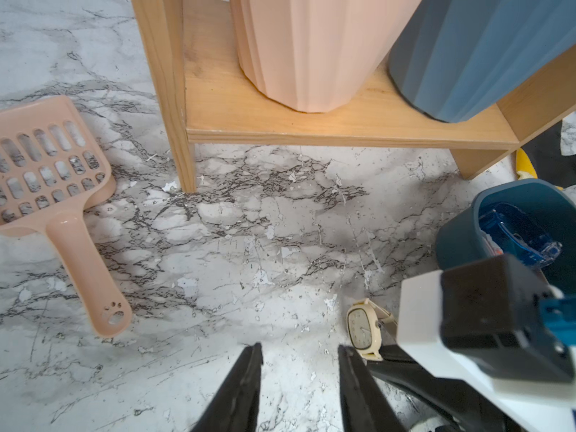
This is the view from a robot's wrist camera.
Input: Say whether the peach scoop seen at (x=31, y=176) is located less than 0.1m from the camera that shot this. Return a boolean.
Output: False
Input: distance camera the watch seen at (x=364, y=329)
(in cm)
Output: 18.5cm
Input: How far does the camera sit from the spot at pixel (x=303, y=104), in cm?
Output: 18.0cm
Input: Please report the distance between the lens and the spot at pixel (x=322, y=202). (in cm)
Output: 25.9cm
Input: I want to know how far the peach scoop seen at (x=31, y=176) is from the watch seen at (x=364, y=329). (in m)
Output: 0.288m
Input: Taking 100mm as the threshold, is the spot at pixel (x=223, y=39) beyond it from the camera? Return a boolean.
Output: True
